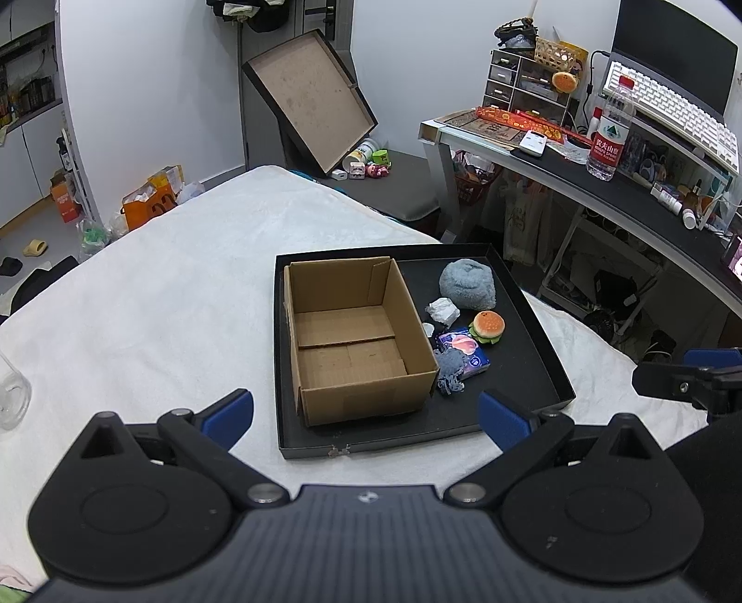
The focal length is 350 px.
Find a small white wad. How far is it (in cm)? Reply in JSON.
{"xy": [443, 310], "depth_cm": 53.0}
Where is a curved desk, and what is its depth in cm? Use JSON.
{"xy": [649, 200], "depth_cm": 51.8}
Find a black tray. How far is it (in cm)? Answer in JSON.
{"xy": [534, 325], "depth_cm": 53.0}
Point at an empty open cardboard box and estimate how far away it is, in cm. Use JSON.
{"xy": [353, 341], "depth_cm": 49.3}
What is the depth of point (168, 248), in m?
0.65
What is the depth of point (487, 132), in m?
0.59
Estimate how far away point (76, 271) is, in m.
0.58
